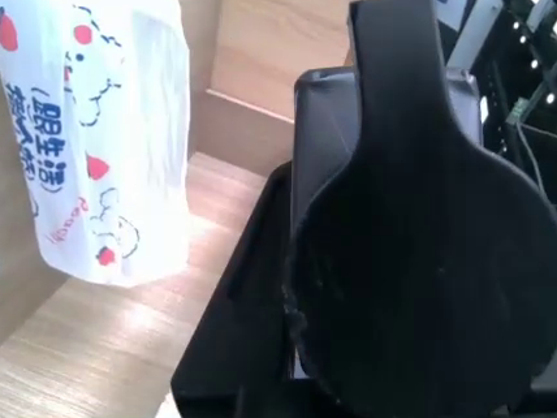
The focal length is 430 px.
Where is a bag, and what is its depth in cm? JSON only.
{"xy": [83, 21], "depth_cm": 31.5}
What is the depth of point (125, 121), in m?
0.363
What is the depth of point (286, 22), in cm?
73.5
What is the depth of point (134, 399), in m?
0.466
